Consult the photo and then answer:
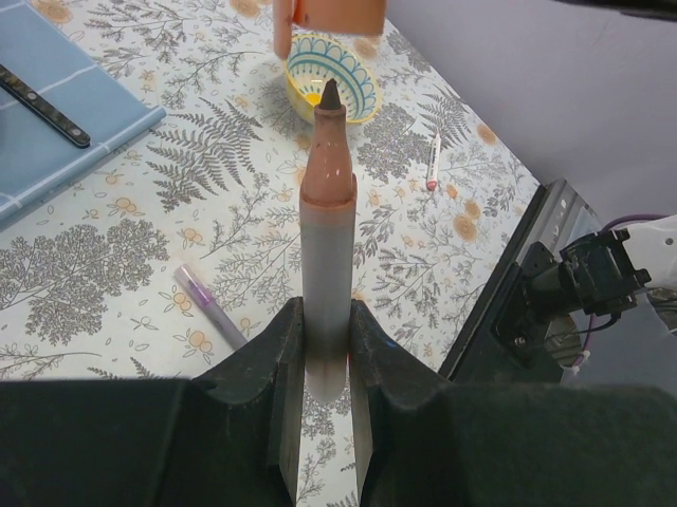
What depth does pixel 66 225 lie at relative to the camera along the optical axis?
322 mm

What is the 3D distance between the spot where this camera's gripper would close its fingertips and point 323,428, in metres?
0.240

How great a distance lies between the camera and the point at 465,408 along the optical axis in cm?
3.2

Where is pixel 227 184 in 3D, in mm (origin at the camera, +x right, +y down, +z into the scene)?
(-100, -72, 407)

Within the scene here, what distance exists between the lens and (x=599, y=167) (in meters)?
0.680

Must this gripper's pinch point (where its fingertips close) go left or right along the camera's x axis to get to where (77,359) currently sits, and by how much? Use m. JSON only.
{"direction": "left", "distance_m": 0.177}

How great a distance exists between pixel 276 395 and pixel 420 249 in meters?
0.441

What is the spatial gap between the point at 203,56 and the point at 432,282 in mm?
363

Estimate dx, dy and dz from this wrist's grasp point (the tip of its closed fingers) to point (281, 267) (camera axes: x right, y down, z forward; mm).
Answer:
(-45, -8, 248)

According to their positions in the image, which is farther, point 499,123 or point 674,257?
point 499,123

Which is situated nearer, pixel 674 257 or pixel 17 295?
pixel 17 295

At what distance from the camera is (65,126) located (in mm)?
341

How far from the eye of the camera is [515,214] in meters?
0.619

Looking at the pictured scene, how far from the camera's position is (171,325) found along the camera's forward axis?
12.98 inches

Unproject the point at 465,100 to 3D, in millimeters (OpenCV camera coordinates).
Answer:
(241, -278, 731)

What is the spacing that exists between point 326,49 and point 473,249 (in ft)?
1.014

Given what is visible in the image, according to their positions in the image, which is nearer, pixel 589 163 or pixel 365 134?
pixel 365 134

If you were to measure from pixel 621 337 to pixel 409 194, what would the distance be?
407 mm

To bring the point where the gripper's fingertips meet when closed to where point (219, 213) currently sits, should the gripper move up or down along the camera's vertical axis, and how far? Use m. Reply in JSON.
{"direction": "up", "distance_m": 0.059}

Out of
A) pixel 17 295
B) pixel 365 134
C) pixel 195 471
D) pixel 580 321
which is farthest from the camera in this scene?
pixel 580 321

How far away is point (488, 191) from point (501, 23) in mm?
268

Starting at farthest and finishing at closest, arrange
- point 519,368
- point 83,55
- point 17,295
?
point 519,368
point 83,55
point 17,295

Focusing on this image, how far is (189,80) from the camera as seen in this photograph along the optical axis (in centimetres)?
43.7

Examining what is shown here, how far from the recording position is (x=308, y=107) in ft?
1.434

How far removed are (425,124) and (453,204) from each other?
5.28 inches

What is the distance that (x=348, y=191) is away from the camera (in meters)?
0.098

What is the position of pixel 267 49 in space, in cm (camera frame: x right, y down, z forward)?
(-7.8, -25.9, 51.1)
